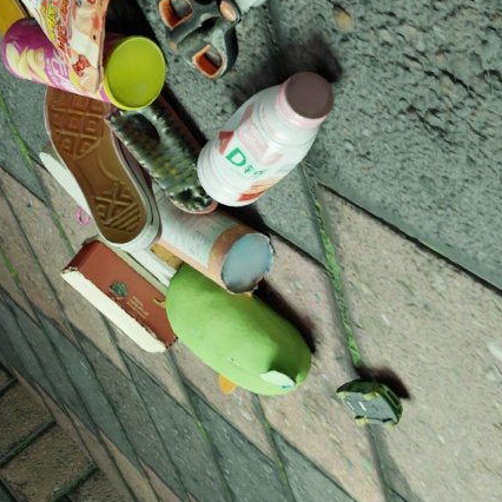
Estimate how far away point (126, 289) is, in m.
1.379
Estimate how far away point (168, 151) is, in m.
1.075
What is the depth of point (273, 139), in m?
0.853
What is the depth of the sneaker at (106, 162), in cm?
117.2
